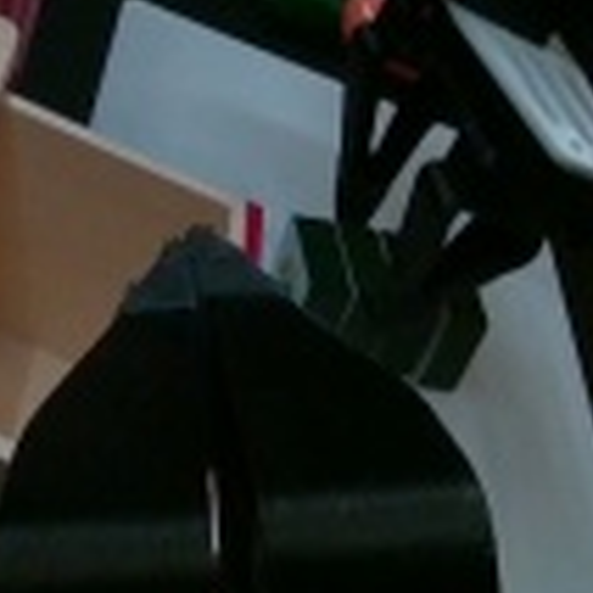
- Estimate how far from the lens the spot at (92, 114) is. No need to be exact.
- Approx. 0.44 m
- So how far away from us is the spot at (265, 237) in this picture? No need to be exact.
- Approx. 0.44 m
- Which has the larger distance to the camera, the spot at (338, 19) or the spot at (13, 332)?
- The spot at (338, 19)
